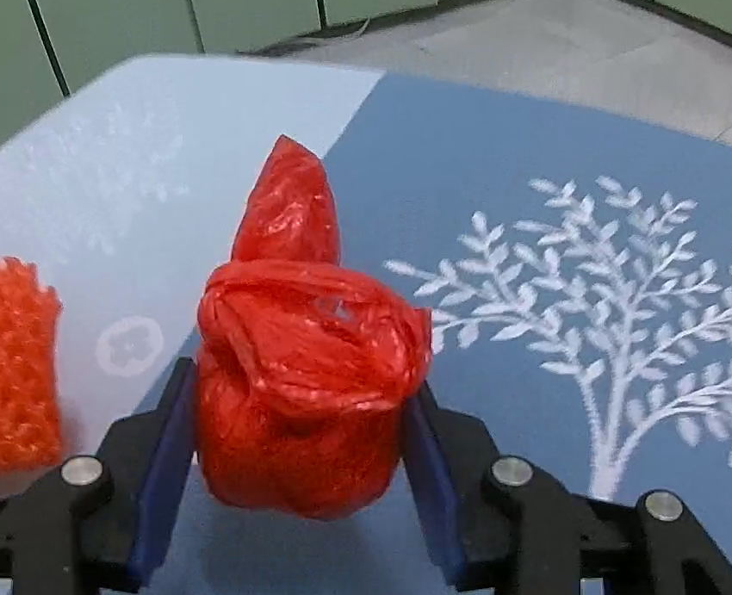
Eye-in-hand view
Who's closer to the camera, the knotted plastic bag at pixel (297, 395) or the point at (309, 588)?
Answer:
The knotted plastic bag at pixel (297, 395).
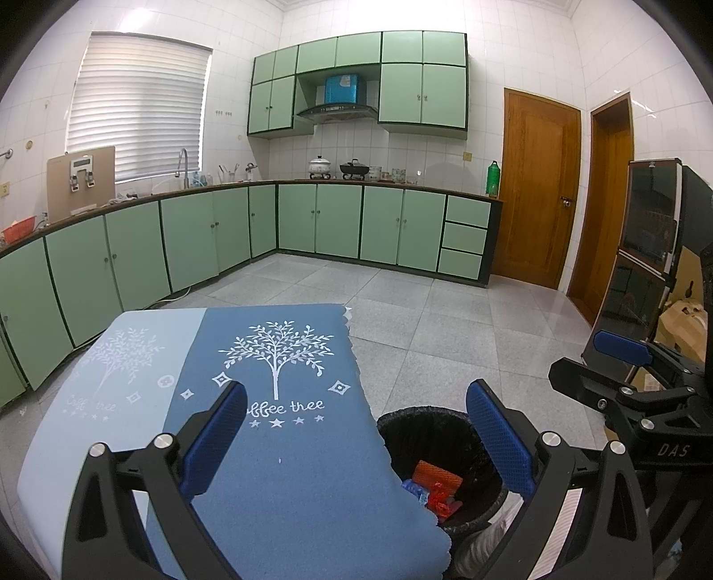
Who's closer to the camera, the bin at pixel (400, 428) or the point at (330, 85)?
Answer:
The bin at pixel (400, 428).
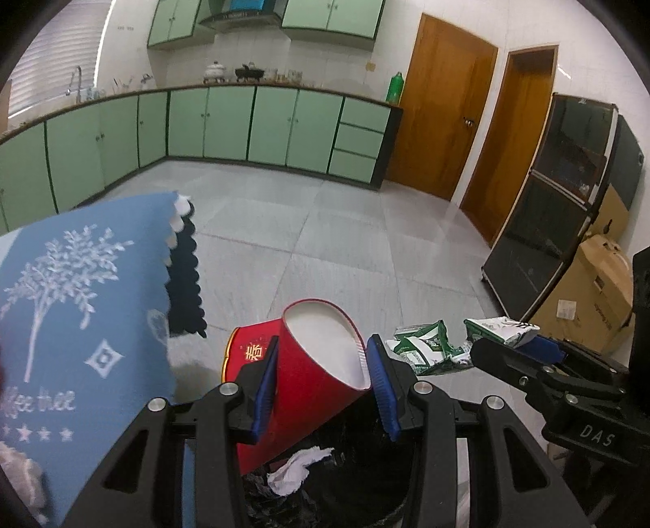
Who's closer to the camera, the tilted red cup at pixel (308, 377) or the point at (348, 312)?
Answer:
The tilted red cup at pixel (308, 377).
